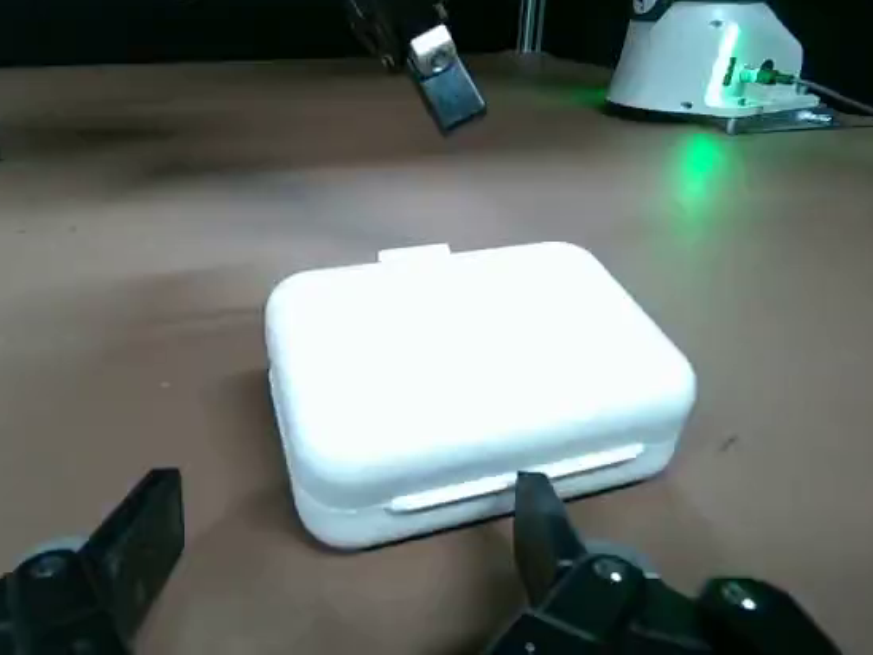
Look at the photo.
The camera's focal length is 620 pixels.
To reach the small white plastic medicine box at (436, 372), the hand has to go right.
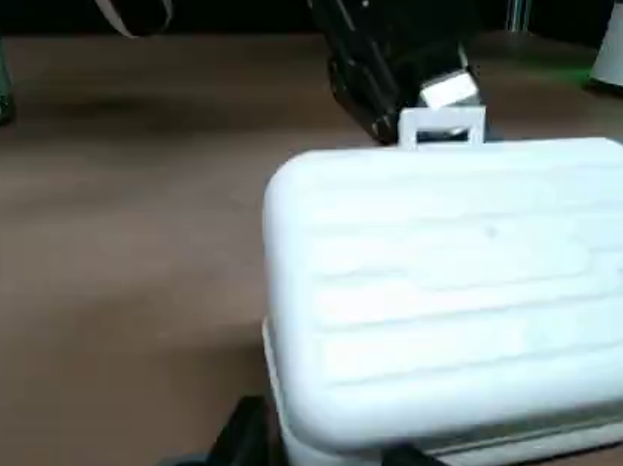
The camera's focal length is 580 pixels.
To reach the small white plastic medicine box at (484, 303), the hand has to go right.
